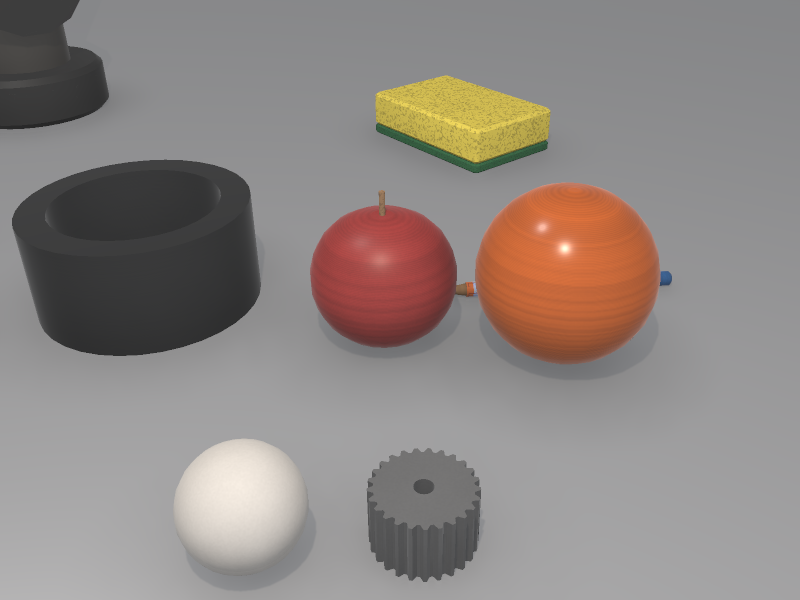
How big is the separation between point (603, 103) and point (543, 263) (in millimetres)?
378

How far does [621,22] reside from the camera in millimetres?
862

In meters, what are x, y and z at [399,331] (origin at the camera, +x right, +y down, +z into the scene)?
(0.000, 0.013, 0.326)

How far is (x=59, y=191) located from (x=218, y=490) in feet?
0.693

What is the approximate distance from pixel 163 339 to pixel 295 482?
0.134 m

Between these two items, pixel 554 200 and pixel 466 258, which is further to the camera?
pixel 466 258

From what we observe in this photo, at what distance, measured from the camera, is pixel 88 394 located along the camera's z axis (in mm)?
324

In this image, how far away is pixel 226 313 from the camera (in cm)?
36.1

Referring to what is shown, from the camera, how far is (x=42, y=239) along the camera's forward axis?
0.335 metres

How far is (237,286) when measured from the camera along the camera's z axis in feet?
1.191

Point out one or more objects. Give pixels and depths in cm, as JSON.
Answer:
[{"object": "ball", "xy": [567, 273], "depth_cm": 29.3}, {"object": "gear", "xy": [423, 514], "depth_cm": 23.8}]

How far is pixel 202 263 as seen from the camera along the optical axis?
1.118 feet

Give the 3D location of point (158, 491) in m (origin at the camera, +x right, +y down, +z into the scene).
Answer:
(-0.082, 0.065, 0.278)

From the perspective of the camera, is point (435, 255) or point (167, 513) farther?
point (435, 255)

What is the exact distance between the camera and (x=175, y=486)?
28.0 centimetres

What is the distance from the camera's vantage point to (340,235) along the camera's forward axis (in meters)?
0.326

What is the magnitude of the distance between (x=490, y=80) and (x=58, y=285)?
45.1 centimetres

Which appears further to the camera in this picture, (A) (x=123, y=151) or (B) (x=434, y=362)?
(A) (x=123, y=151)
